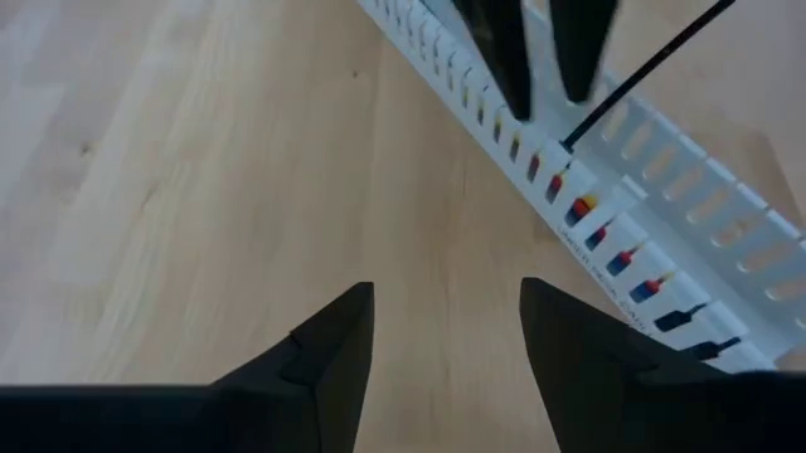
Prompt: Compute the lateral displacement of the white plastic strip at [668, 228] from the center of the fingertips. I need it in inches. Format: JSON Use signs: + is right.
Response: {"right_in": 4.7}

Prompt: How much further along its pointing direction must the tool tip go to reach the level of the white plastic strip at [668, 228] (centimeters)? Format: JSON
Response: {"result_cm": 9.3}

